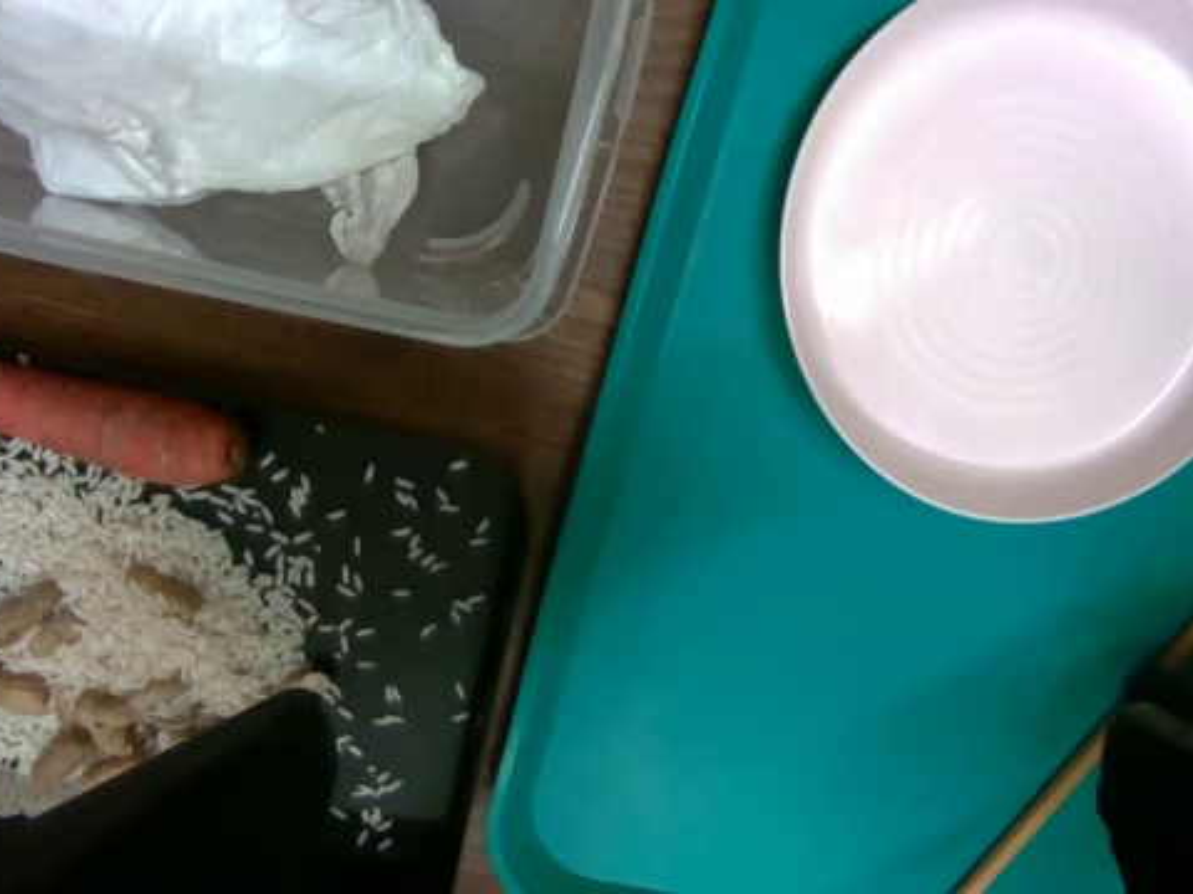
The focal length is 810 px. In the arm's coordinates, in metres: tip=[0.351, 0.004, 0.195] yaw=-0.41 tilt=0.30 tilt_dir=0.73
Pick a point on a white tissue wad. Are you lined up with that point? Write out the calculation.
White tissue wad: pixel (175, 100)
Where the gripper would land: (645, 443)
Gap right in the picture: about -0.129 m
Gap up in the picture: about 0.103 m
Picture right, in the arm's axes = (cos(yaw), sin(yaw)) = (cos(-0.41), sin(-0.41)) = (0.917, -0.399)
Picture up, in the arm's axes = (-sin(yaw), cos(yaw)) = (0.399, 0.917)
Move = gap right * picture right + gap up * picture up = -0.129 * (0.917, -0.399) + 0.103 * (0.399, 0.917) = (-0.077, 0.146) m
Goal = tip + move = (0.351, 0.004) + (-0.077, 0.146) = (0.274, 0.150) m
Distance to move = sqrt((-0.077)^2 + 0.146^2) = 0.165 m
Lined up (within 0.02 m)? 0.165 >= 0.02, so no
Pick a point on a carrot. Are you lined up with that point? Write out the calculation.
Carrot: pixel (152, 435)
Where the gripper would land: (645, 443)
Gap right in the picture: about -0.151 m
Gap up in the picture: about 0.008 m
Picture right, in the arm's axes = (cos(yaw), sin(yaw)) = (cos(-0.41), sin(-0.41)) = (0.917, -0.399)
Picture up, in the arm's axes = (-sin(yaw), cos(yaw)) = (0.399, 0.917)
Move = gap right * picture right + gap up * picture up = -0.151 * (0.917, -0.399) + 0.008 * (0.399, 0.917) = (-0.135, 0.068) m
Goal = tip + move = (0.351, 0.004) + (-0.135, 0.068) = (0.216, 0.072) m
Distance to move = sqrt((-0.135)^2 + 0.068^2) = 0.151 m
Lined up (within 0.02 m)? 0.151 >= 0.02, so no
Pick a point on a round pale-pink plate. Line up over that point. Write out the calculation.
Round pale-pink plate: pixel (1042, 244)
Where the gripper would land: (645, 443)
Gap right in the picture: about 0.142 m
Gap up in the picture: about 0.073 m
Picture right, in the arm's axes = (cos(yaw), sin(yaw)) = (cos(-0.41), sin(-0.41)) = (0.917, -0.399)
Picture up, in the arm's axes = (-sin(yaw), cos(yaw)) = (0.399, 0.917)
Move = gap right * picture right + gap up * picture up = 0.142 * (0.917, -0.399) + 0.073 * (0.399, 0.917) = (0.159, 0.010) m
Goal = tip + move = (0.351, 0.004) + (0.159, 0.010) = (0.510, 0.014) m
Distance to move = sqrt(0.159^2 + 0.010^2) = 0.159 m
Lined up before moving (within 0.02 m)? 0.159 >= 0.02, so no
